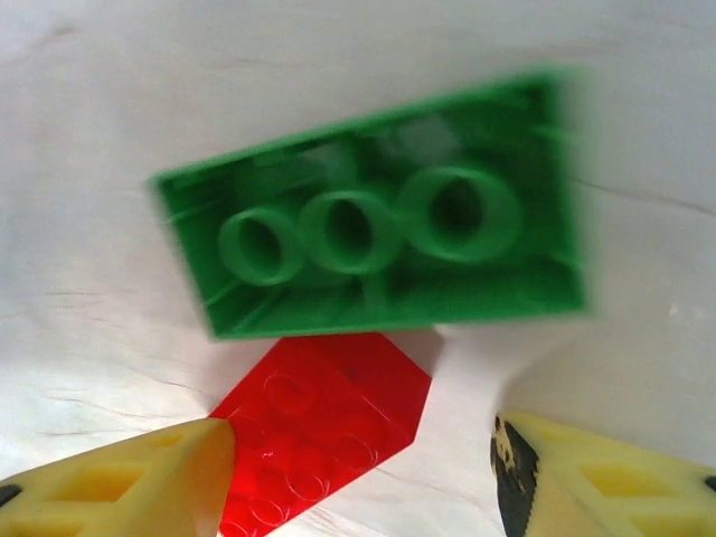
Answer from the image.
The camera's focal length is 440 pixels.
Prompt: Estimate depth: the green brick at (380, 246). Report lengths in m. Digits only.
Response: 0.070

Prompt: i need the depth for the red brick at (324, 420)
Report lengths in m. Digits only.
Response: 0.090

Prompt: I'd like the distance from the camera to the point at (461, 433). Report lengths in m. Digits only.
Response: 0.100

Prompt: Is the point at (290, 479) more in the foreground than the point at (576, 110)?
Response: nope

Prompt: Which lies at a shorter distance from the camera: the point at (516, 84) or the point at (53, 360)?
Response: point at (516, 84)

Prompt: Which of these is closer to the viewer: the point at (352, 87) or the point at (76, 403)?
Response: point at (352, 87)

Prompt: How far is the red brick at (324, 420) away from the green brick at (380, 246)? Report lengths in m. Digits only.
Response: 0.041

